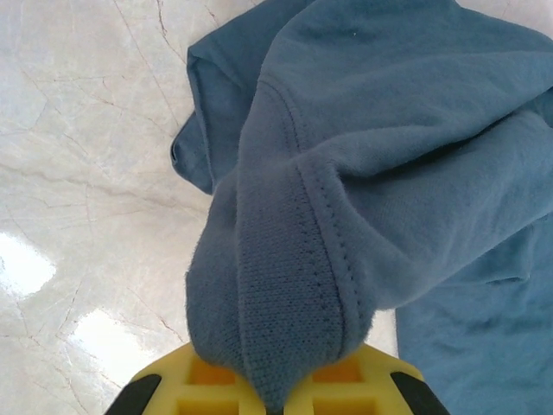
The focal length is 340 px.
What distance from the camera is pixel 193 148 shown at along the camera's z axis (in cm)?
20.9

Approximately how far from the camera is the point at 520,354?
31.6 centimetres

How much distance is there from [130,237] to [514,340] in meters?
0.346

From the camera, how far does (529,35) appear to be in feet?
0.770

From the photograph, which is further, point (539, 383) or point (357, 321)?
point (539, 383)

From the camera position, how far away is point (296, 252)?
0.069 metres

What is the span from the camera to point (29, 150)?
18.7 cm

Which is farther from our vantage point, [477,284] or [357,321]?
[477,284]

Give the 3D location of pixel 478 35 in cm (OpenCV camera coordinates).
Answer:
(14.0, -11.7, 22.7)

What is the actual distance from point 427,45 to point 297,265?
0.673 feet

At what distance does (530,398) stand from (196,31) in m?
0.431

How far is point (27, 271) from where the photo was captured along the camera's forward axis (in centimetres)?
20.0

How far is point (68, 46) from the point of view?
182 millimetres

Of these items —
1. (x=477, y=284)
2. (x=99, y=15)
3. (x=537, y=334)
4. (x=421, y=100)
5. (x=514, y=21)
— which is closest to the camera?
(x=421, y=100)

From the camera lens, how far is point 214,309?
0.221 feet

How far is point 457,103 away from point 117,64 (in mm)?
182

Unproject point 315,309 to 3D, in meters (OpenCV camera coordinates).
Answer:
(0.008, 0.019, 0.063)

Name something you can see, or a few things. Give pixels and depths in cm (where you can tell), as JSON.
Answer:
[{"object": "counter", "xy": [69, 130], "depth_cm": 19.0}, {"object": "t-shirt", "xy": [371, 156]}]
